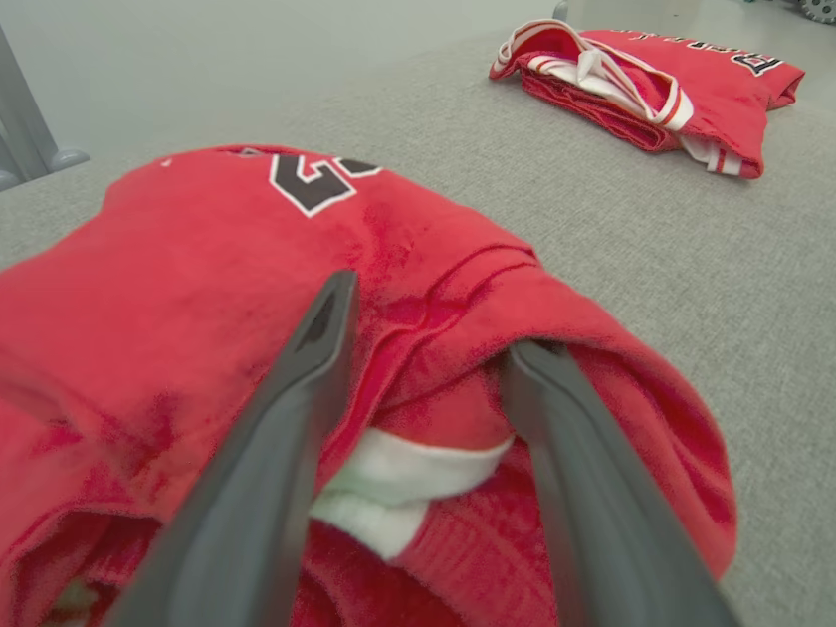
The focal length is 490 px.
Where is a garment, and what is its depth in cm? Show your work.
Pixel: (680, 94)
Endpoints: (507, 41), (765, 121)
Apparent span = sqrt((765 - 507)**2 + (121 - 41)**2) = 270 px
Actual span ~ 17.9 cm
Depth = focal length * actual span / apparent span = 490 * 17.9 / 270 = 32.5 cm
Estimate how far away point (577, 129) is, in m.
0.334
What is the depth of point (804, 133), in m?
0.351
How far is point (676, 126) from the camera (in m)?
0.290
